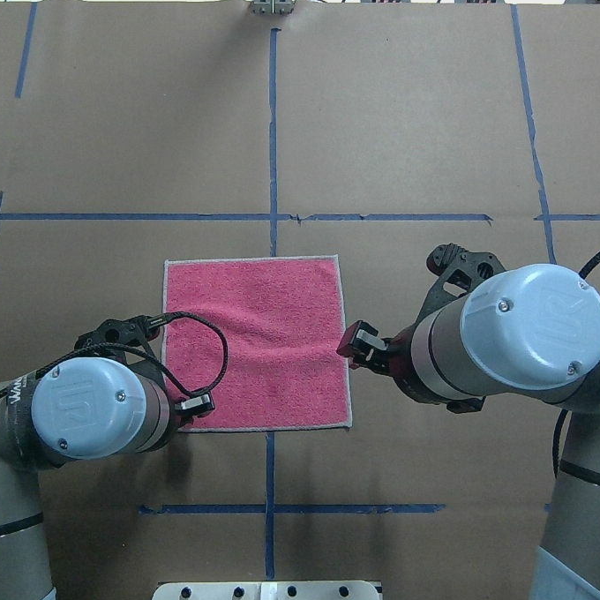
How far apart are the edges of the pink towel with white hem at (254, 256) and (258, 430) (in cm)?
24.0
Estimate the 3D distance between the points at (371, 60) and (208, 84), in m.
0.266
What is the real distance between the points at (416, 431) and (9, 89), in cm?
80.5
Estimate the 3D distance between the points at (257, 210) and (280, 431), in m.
0.320
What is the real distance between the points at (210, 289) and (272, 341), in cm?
11.4
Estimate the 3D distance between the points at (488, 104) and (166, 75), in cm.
51.3
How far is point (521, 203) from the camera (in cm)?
90.5
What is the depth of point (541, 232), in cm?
89.3
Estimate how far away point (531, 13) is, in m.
1.035
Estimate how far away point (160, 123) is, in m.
0.952
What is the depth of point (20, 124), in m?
0.945
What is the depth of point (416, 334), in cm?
50.0
